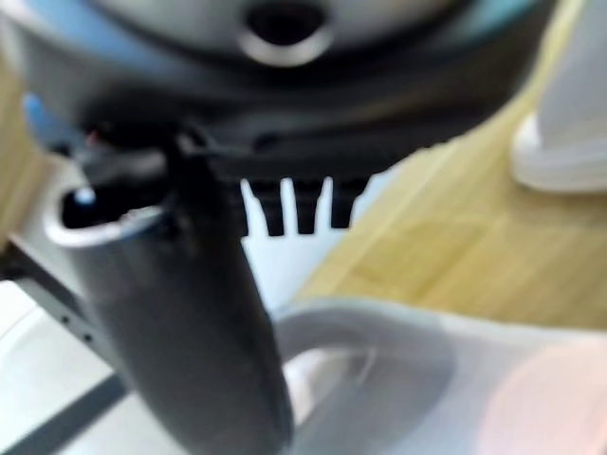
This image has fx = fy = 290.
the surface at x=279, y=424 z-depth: 8.2 cm
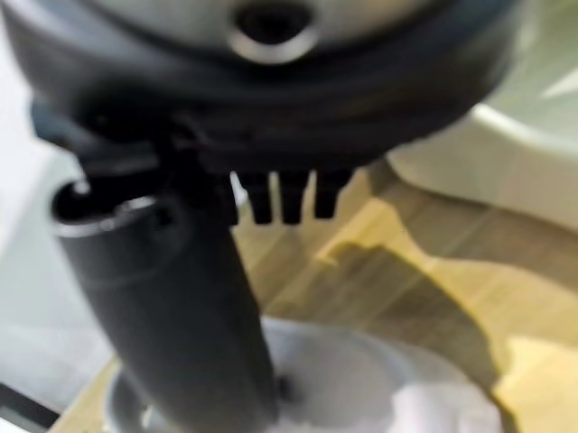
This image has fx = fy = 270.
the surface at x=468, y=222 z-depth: 13.4 cm
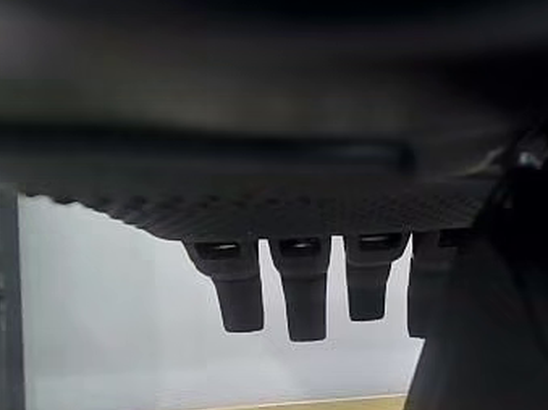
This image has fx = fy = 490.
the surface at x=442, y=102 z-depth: 5.3 cm
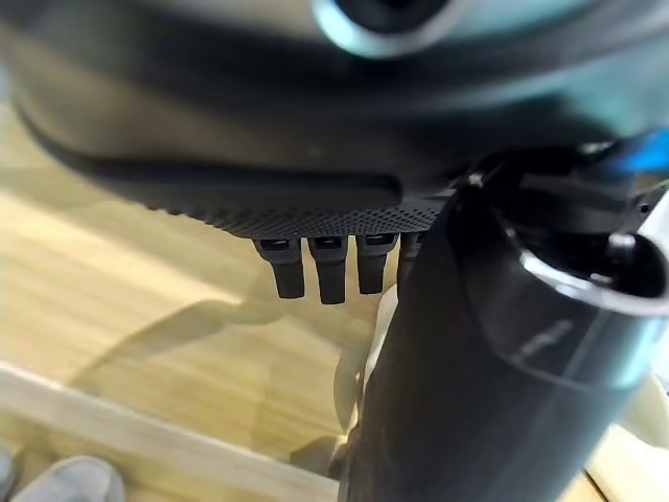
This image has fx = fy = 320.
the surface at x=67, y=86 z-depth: 4.5 cm
